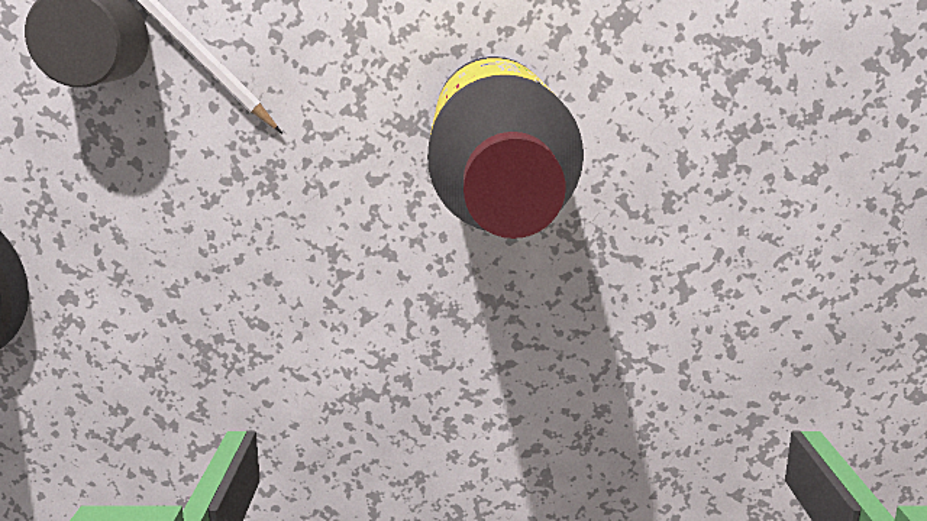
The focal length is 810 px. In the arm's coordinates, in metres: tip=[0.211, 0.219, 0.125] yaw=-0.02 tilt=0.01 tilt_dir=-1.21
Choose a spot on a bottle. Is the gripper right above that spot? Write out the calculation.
Bottle: pixel (510, 159)
Going straight down, the gripper lands at: (490, 223)
Error right in the image ≈ 0.004 m
Error up in the image ≈ 0.028 m
Image right, in the arm's axes = (cos(yaw), sin(yaw)) = (cos(-0.02), sin(-0.02)) = (1.000, -0.020)
Image up, in the arm's axes = (-sin(yaw), cos(yaw)) = (0.020, 1.000)
Move = error right * image right + error up * image up = 0.004 * (1.000, -0.020) + 0.028 * (0.020, 1.000) = (0.005, 0.028) m
Target = tip + move = (0.211, 0.219) + (0.005, 0.028) = (0.216, 0.247) m
Distance to move = sqrt(0.005^2 + 0.028^2) = 0.028 m
Lined up (within 0.02 m)? 0.028 >= 0.02, so no
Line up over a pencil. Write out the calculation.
Pencil: pixel (207, 60)
Going straight down, the gripper lands at: (490, 223)
Error right in the image ≈ -0.127 m
Error up in the image ≈ 0.044 m
Image right, in the arm's axes = (cos(yaw), sin(yaw)) = (cos(-0.02), sin(-0.02)) = (1.000, -0.020)
Image up, in the arm's axes = (-sin(yaw), cos(yaw)) = (0.020, 1.000)
Move = error right * image right + error up * image up = -0.127 * (1.000, -0.020) + 0.044 * (0.020, 1.000) = (-0.126, 0.047) m
Target = tip + move = (0.211, 0.219) + (-0.126, 0.047) = (0.085, 0.266) m
Distance to move = sqrt((-0.126)^2 + 0.047^2) = 0.134 m
Lined up before the move (within 0.02 m)? 0.134 >= 0.02, so no
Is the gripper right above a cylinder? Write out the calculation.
Cylinder: pixel (86, 39)
Going straight down, the gripper lands at: (490, 223)
Error right in the image ≈ -0.169 m
Error up in the image ≈ 0.056 m
Image right, in the arm's axes = (cos(yaw), sin(yaw)) = (cos(-0.02), sin(-0.02)) = (1.000, -0.020)
Image up, in the arm's axes = (-sin(yaw), cos(yaw)) = (0.020, 1.000)
Move = error right * image right + error up * image up = -0.169 * (1.000, -0.020) + 0.056 * (0.020, 1.000) = (-0.168, 0.059) m
Target = tip + move = (0.211, 0.219) + (-0.168, 0.059) = (0.043, 0.278) m
Distance to move = sqrt((-0.168)^2 + 0.059^2) = 0.178 m
Lined up (within 0.02 m)? 0.178 >= 0.02, so no
